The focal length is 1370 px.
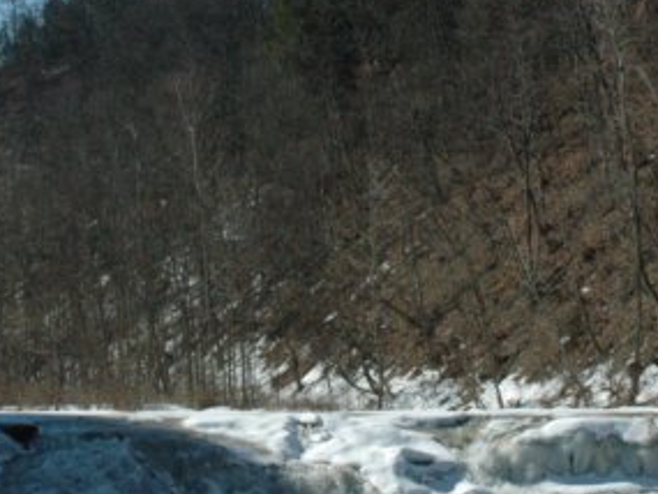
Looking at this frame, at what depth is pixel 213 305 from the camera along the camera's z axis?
37.8m

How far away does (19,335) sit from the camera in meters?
45.0

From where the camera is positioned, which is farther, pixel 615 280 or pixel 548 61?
pixel 548 61

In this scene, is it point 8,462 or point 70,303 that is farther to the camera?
point 70,303

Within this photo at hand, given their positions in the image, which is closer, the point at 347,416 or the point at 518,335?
the point at 347,416

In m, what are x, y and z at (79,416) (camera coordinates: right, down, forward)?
(-3.28, 2.23, 18.13)

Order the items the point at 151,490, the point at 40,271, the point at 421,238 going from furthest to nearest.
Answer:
the point at 40,271 → the point at 421,238 → the point at 151,490

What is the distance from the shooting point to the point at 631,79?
34.2m

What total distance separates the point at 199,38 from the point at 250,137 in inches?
703

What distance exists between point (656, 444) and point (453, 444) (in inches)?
88.5

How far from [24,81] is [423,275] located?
48938mm

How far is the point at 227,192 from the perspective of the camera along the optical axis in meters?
36.1

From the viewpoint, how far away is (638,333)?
87.6 ft

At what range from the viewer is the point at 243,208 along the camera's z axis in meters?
37.7

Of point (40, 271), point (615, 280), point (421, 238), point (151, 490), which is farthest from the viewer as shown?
point (40, 271)

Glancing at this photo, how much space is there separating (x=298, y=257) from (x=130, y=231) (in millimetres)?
5495

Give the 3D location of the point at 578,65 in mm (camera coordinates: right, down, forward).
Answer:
(6591, -4794, 36013)

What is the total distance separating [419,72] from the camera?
142 ft

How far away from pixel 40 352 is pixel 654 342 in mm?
22899

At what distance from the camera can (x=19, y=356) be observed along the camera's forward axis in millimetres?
44322

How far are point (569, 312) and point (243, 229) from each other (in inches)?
401

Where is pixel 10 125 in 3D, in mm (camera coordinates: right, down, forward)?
(-14601, -5570, 62723)

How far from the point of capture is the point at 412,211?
37787mm
